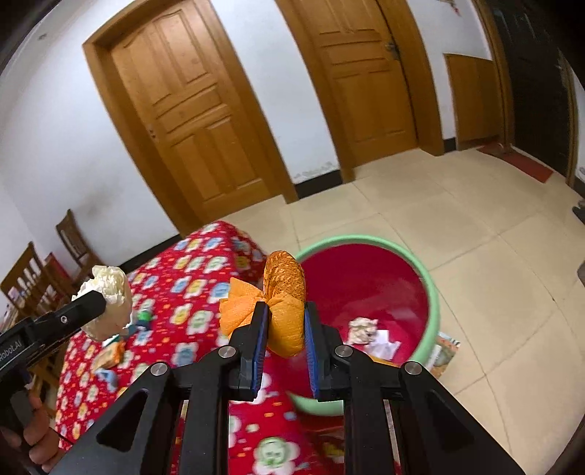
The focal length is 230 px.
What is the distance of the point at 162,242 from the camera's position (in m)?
1.73

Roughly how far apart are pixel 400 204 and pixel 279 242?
757 mm

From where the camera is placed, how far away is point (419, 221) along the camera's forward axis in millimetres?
1045

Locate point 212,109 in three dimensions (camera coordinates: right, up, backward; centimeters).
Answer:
(-53.6, 100.9, -133.4)

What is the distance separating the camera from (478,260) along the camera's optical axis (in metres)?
0.72

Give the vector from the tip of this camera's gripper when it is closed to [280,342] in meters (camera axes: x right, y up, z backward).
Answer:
(-0.005, -0.009, 0.024)

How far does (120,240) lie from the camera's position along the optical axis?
1642mm

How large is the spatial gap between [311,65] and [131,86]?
1344 mm

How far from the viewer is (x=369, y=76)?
1278mm

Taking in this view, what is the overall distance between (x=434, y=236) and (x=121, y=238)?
2.32 metres

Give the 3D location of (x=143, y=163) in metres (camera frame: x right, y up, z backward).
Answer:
(-1.041, 0.622, -1.300)

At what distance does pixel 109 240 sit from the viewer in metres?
1.62

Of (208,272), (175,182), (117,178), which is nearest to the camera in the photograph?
(208,272)

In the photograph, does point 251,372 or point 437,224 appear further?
point 437,224

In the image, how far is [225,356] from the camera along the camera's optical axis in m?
0.07

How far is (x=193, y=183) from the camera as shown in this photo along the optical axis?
1667 mm

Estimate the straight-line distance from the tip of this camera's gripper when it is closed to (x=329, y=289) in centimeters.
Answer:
27.0

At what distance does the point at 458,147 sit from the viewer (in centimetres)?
141.4

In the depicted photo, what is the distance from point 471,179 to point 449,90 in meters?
0.79

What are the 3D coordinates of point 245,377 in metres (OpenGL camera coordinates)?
(-0.014, -0.044, -0.068)

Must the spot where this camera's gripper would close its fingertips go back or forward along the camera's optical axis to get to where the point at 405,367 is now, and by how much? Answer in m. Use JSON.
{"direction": "back", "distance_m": 0.063}

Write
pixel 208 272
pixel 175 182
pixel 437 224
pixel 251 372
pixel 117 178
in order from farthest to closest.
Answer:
1. pixel 175 182
2. pixel 117 178
3. pixel 437 224
4. pixel 208 272
5. pixel 251 372

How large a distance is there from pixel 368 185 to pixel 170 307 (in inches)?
58.15

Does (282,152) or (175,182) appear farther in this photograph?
(175,182)

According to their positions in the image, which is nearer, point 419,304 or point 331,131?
point 419,304

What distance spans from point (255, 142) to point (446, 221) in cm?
136.7

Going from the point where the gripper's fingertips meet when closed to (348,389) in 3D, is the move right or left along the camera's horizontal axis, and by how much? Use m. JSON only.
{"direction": "right", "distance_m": 0.018}
